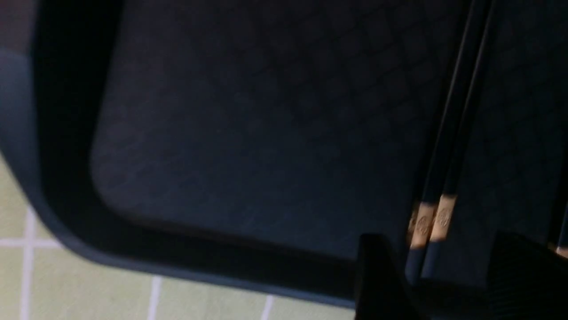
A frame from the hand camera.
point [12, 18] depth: 111 mm.
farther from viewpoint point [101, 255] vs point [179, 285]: Point [179, 285].
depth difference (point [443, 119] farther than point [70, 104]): 27 mm.
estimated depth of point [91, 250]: 146 mm.
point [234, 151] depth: 151 mm.
